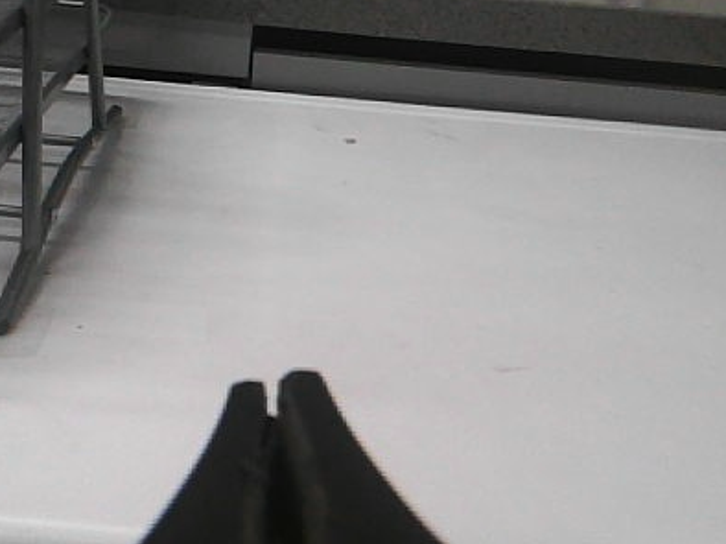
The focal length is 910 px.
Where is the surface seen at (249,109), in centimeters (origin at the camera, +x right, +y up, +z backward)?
(-8.8, 12.6, -69.5)

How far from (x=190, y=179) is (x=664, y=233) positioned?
0.304 meters

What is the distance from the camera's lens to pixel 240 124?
66.9 cm

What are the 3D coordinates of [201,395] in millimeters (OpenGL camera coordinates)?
(-72, -55, -405)

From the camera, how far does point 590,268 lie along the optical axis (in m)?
0.548

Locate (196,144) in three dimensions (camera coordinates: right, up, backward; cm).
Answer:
(-11.7, 9.0, -62.9)

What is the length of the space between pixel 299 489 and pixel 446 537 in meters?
0.284

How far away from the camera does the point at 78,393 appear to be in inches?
15.49

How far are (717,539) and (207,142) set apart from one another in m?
0.403

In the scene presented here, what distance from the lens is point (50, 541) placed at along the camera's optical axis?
0.331 m

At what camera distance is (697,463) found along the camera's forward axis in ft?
1.357

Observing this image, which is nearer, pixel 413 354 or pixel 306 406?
pixel 306 406

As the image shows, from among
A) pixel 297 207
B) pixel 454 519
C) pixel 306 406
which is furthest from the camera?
pixel 297 207

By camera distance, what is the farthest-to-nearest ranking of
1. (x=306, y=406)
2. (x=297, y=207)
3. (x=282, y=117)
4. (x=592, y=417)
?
(x=282, y=117), (x=297, y=207), (x=592, y=417), (x=306, y=406)

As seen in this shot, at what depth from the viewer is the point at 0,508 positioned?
1.101ft

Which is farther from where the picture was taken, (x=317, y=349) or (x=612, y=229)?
(x=612, y=229)

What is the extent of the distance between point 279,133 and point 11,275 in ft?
0.884

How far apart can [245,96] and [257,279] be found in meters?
0.270

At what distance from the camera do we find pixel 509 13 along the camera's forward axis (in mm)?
702

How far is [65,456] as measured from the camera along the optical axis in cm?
36.1

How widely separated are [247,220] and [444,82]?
0.262 metres

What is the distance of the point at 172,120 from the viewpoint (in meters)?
0.657

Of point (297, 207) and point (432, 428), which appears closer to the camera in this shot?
point (432, 428)
